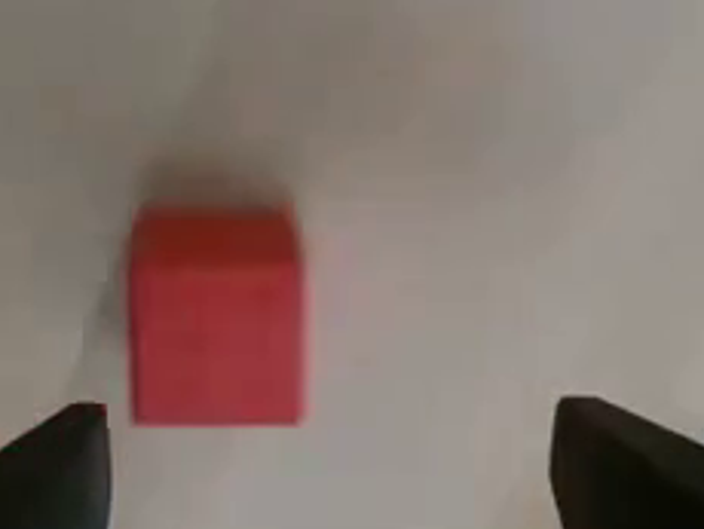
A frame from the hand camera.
Width-wise, the red cube comes in at 3 centimeters.
